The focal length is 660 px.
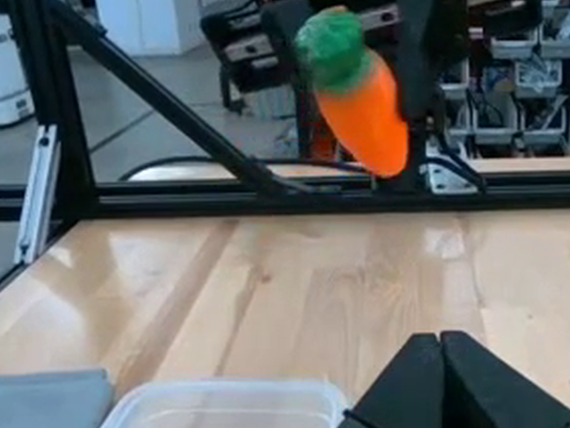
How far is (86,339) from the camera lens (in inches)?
20.50

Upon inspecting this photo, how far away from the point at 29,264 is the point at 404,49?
1.568ft

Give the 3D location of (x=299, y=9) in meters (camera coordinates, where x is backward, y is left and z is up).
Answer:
(-0.355, -0.009, 0.108)

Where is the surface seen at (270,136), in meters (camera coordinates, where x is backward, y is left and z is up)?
(-3.385, 0.059, 0.385)

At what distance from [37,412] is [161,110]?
36.9 cm

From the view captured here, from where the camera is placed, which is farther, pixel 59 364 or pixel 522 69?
pixel 522 69

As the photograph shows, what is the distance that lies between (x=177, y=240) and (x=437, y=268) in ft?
0.885

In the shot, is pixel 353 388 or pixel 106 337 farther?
pixel 106 337

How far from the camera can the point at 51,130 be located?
0.727 metres

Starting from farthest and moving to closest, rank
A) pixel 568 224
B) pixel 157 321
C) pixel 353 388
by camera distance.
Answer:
1. pixel 568 224
2. pixel 157 321
3. pixel 353 388

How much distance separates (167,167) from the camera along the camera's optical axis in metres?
0.873

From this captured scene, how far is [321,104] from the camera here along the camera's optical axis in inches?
11.67

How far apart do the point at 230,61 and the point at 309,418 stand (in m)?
0.208

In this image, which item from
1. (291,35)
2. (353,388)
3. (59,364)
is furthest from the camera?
(59,364)

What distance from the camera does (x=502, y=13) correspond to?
34.2 centimetres

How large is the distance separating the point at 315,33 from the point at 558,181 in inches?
20.19

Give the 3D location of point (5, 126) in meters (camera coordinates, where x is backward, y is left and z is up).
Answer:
(-4.060, 1.591, 0.496)

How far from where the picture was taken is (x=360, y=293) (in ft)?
1.781

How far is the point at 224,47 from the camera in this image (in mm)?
384

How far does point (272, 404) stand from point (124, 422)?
0.080m

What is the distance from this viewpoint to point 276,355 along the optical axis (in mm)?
470

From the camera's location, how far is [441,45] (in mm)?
334

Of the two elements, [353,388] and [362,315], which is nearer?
[353,388]
